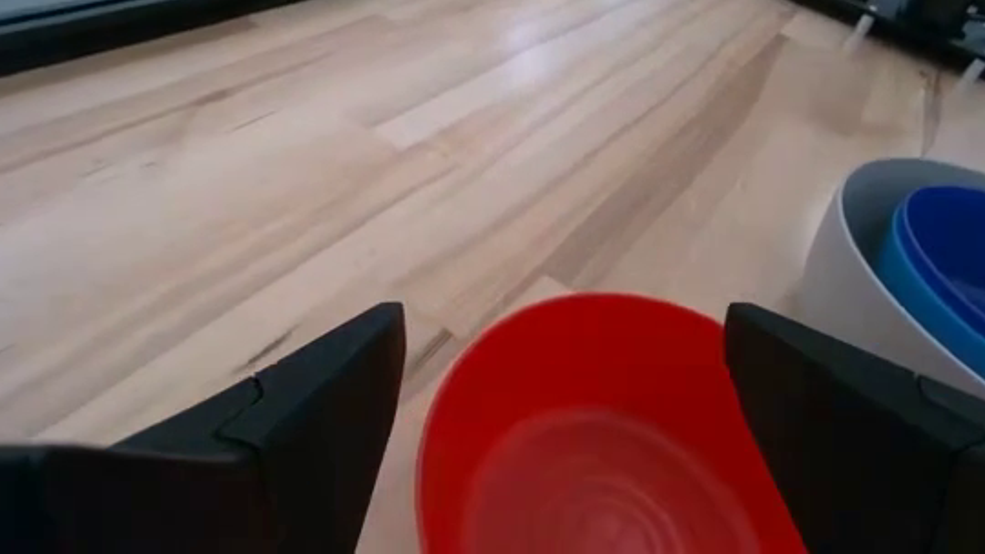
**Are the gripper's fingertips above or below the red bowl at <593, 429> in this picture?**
above

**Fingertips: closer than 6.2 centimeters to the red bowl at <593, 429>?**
no

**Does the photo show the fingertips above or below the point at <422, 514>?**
above

